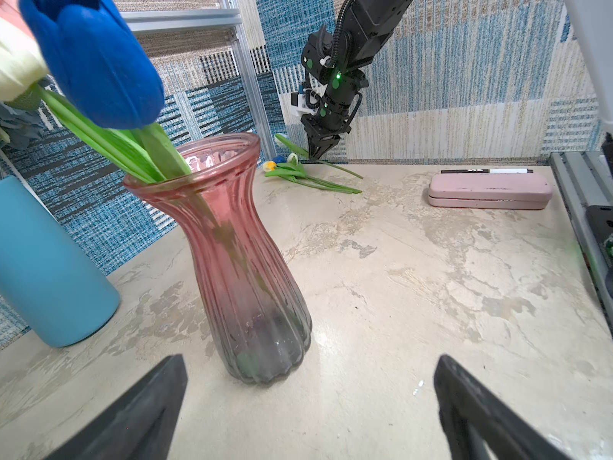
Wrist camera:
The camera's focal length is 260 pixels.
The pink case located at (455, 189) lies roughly 440mm from the fingertips.
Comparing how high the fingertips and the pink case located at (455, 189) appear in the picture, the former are lower.
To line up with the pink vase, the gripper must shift left.
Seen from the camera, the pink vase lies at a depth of 226mm.
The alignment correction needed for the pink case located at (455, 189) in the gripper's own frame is 259mm right and 61mm down.
